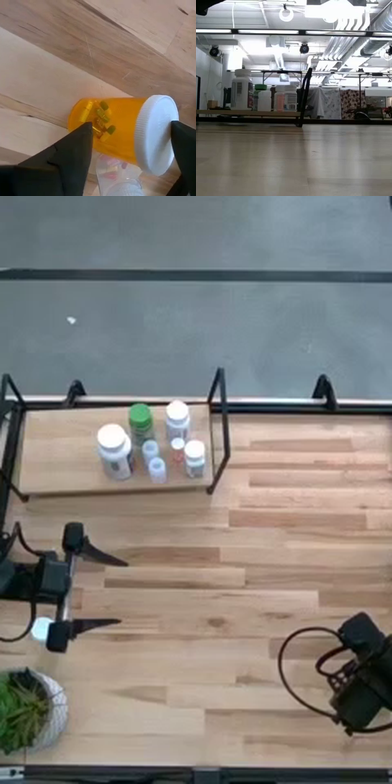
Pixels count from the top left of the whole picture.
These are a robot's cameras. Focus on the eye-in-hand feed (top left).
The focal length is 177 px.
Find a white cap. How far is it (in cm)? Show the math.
Pixel: (157, 136)
Edge pixels: (151, 173), (160, 94)
Size in pixels = √((160 - 151)² + (173 - 94)²) = 80 px
Actual size ≈ 4.3 cm
Depth = focal length × actual size / size in pixels = 177 × 4.3 / 80 = 9.5 cm
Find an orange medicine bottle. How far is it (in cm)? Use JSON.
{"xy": [113, 131], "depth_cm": 10.3}
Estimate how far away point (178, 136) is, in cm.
9.2
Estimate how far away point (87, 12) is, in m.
0.124
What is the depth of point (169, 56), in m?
0.150
